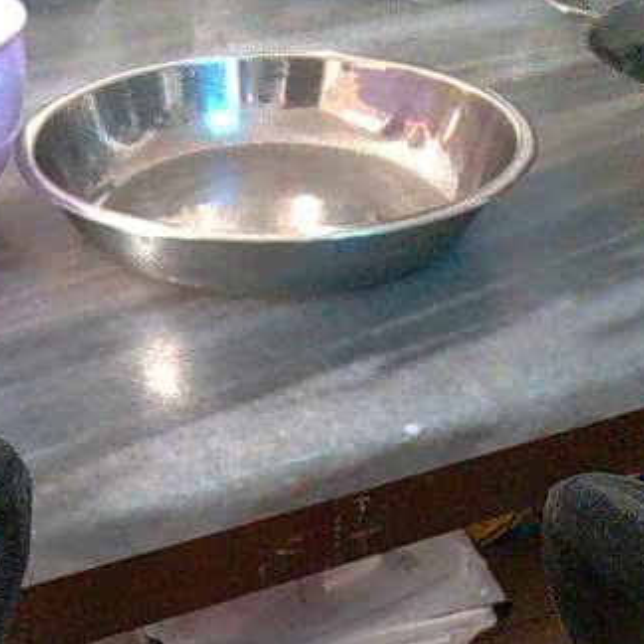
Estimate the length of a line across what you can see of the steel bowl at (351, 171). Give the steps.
Physical size ≈ 14.0 cm
Edges: (34, 187), (530, 163)
Apparent size = √((530 − 34)² + (187 − 163)²) = 497 px
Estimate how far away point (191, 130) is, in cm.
28.7
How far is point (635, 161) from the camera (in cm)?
29.0
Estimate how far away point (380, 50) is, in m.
0.404
